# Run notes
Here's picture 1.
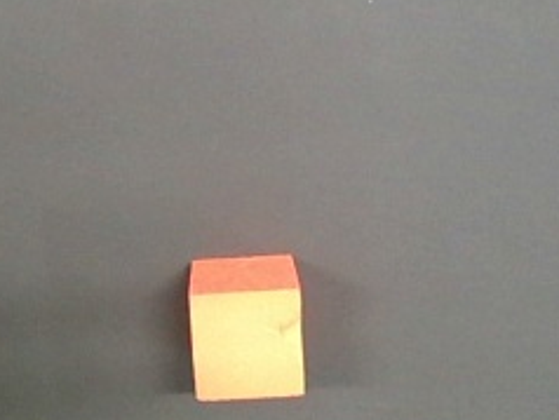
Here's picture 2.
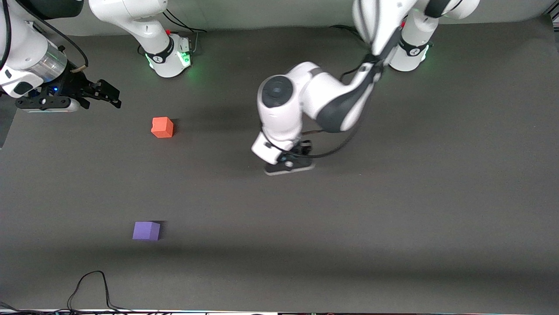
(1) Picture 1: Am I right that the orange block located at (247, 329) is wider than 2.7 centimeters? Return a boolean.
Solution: True
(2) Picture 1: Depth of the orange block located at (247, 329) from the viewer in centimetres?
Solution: 49.5 centimeters.
